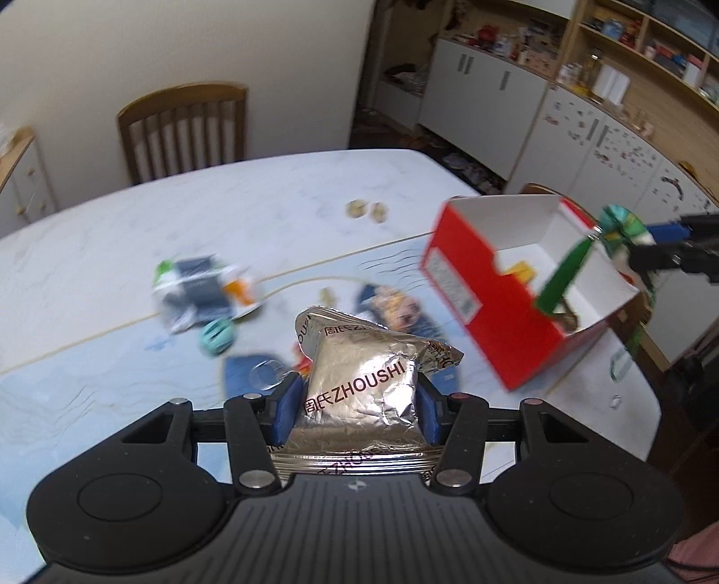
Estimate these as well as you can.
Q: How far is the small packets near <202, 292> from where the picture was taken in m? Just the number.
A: 0.316
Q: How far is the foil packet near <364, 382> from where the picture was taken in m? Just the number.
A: 0.126
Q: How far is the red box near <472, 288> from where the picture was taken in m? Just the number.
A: 0.362
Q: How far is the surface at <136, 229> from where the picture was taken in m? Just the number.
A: 0.413
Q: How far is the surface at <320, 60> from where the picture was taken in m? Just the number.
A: 1.068
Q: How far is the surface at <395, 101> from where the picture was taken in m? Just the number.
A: 2.640
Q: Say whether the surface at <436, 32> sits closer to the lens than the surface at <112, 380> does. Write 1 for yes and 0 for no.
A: 0
